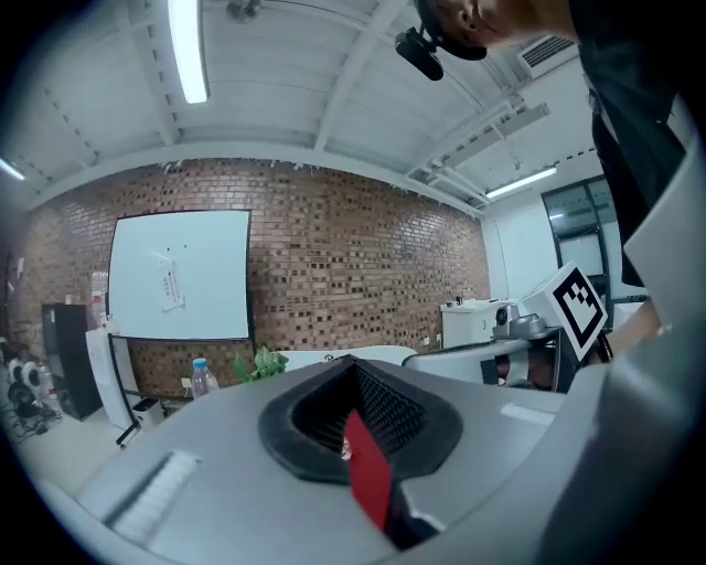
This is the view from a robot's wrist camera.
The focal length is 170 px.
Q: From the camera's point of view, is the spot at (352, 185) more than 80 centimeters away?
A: Yes
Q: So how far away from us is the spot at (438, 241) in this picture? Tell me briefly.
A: Around 234 centimeters.
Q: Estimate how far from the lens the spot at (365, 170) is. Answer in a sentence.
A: Its depth is about 190 centimeters.
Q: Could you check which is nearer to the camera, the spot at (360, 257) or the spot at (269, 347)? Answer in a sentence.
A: The closer one is the spot at (269, 347).
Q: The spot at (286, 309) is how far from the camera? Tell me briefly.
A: Approximately 139 centimeters.
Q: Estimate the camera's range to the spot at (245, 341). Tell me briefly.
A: About 122 centimeters.
